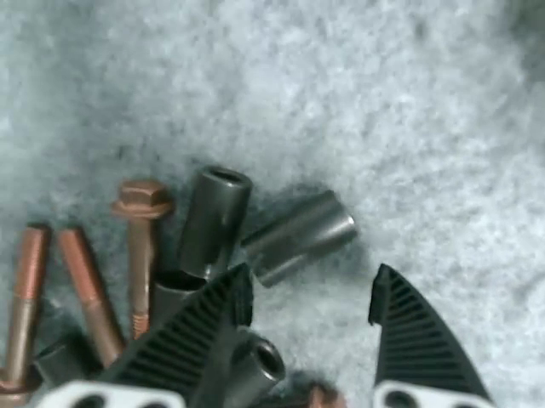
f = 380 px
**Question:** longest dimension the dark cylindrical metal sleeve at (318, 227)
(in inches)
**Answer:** 1.4

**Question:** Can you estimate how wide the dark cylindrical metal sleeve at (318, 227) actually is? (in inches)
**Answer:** 0.6

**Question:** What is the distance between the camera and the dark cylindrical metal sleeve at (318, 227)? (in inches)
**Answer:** 4.7

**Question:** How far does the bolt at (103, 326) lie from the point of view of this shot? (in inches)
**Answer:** 5.6

